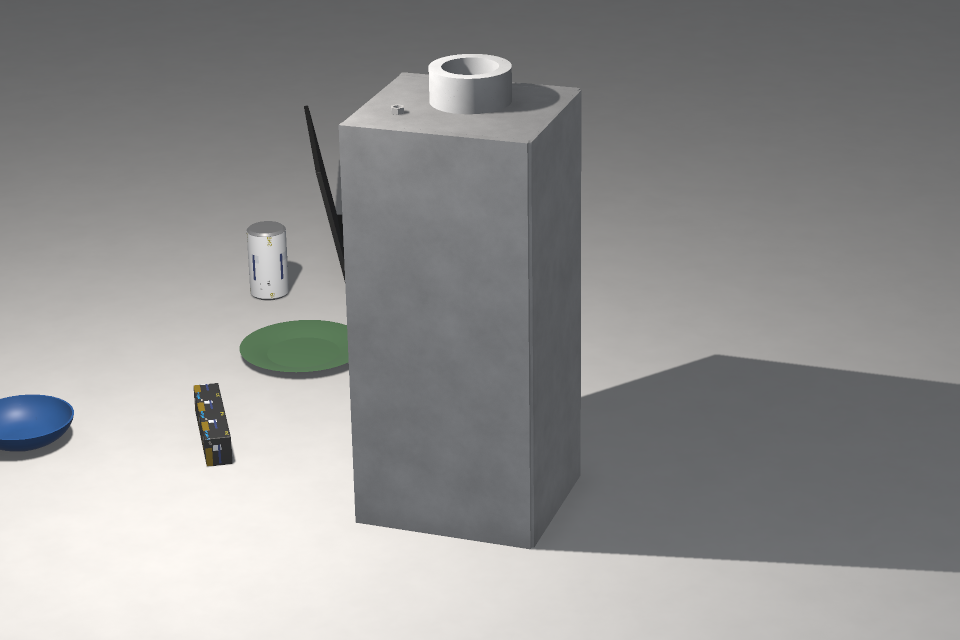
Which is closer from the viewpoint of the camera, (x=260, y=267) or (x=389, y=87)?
(x=389, y=87)

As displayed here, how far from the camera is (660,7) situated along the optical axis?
549.1 cm

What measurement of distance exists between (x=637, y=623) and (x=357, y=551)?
0.415 meters

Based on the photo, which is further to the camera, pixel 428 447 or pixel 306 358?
pixel 306 358

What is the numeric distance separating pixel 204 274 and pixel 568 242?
1.099 m

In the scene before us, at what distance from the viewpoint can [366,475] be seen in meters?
3.129

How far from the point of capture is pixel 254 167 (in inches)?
177.14

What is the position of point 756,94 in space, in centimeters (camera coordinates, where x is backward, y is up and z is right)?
(-486.9, 48.0, 58.8)

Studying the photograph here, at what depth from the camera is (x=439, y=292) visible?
2.980 meters

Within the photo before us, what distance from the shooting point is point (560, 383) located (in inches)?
122.96

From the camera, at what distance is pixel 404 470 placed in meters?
3.106

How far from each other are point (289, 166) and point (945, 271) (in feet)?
4.322

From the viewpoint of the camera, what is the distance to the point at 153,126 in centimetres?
473.8

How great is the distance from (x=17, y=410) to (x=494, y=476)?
0.826 m

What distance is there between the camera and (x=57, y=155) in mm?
4583

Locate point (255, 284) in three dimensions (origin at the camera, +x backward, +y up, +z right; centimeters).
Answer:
(-388.0, 6.0, -38.1)
